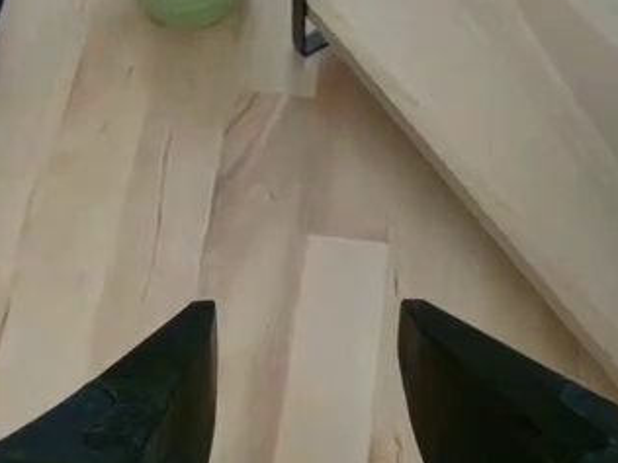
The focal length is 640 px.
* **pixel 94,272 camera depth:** 314 millimetres
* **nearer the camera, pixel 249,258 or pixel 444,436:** pixel 444,436
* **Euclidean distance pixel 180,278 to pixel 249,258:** 36 millimetres
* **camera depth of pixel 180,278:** 314 millimetres
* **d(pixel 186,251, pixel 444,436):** 245 millimetres
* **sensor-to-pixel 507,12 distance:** 316 millimetres
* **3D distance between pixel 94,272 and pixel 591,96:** 253 millimetres
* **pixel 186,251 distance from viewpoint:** 319 millimetres
